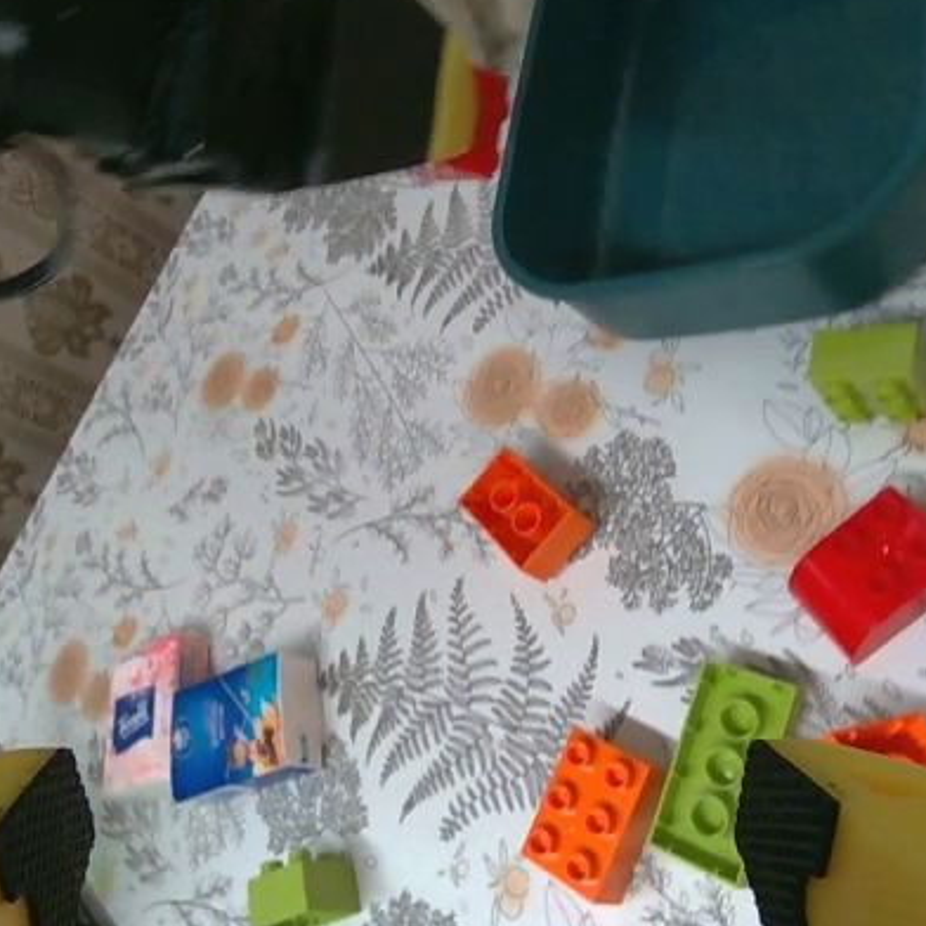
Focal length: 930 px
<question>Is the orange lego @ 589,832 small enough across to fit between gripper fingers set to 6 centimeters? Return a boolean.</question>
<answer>true</answer>
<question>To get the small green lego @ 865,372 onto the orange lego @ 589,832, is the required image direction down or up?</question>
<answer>down</answer>
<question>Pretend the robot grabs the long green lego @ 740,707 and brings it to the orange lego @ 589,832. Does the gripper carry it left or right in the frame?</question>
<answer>left</answer>
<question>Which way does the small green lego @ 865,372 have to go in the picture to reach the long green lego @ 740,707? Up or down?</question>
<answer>down</answer>
